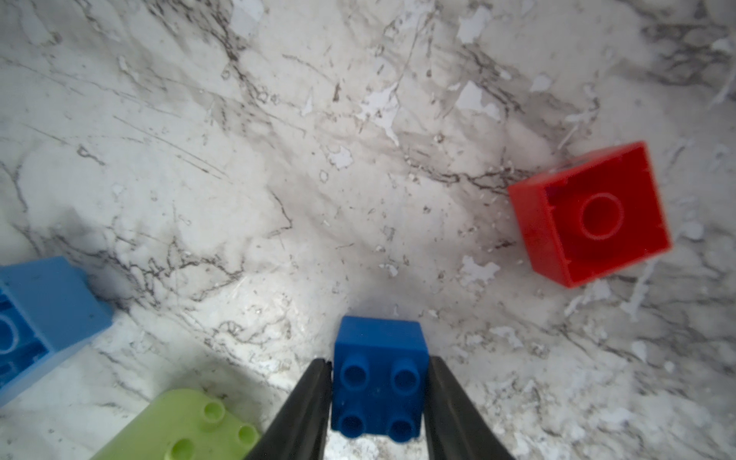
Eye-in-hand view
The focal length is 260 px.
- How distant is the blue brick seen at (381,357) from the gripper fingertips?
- 0.015 meters.
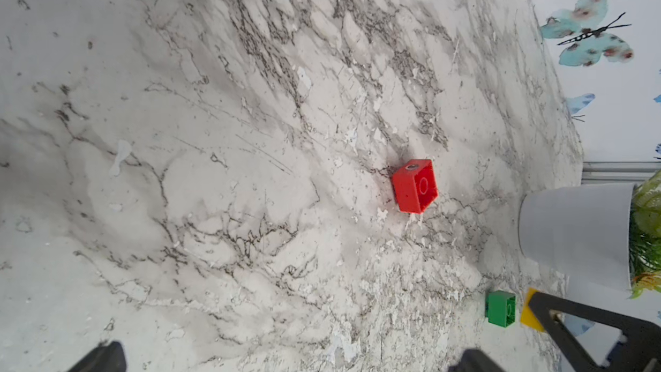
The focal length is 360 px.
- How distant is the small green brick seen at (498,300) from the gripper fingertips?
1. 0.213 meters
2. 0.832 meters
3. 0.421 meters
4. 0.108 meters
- 3
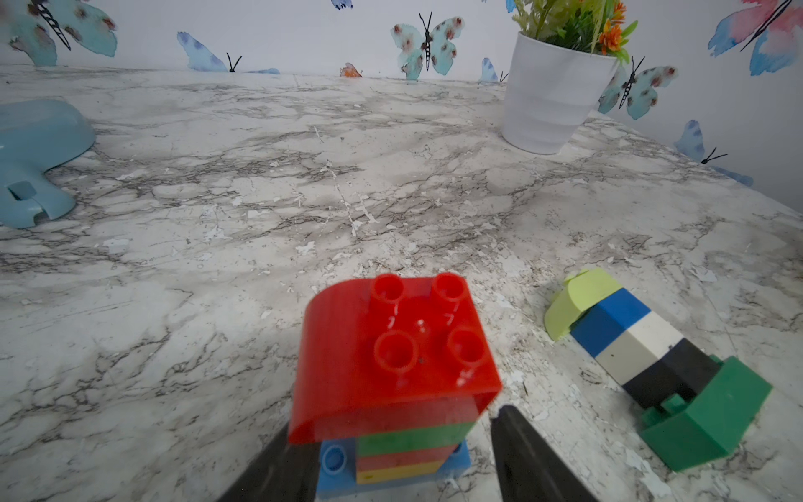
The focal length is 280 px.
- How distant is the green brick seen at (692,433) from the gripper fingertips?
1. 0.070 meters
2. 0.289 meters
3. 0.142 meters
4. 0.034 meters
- 3
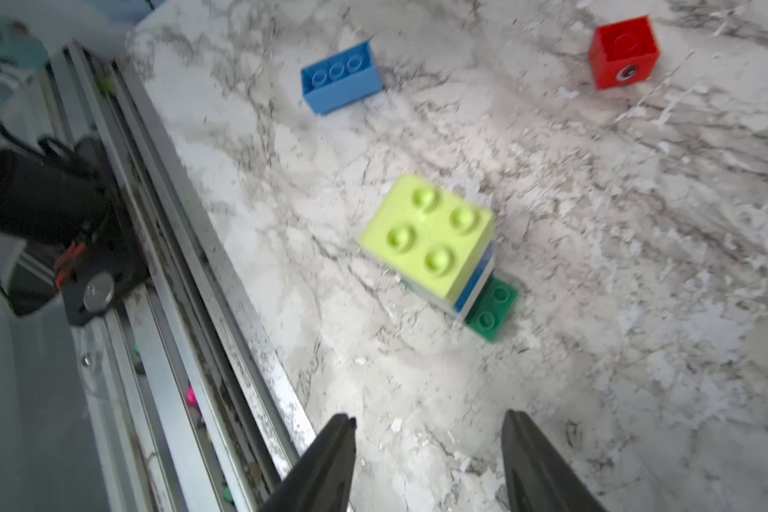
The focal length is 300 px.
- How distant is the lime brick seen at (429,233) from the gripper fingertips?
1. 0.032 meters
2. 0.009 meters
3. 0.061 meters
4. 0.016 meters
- 3
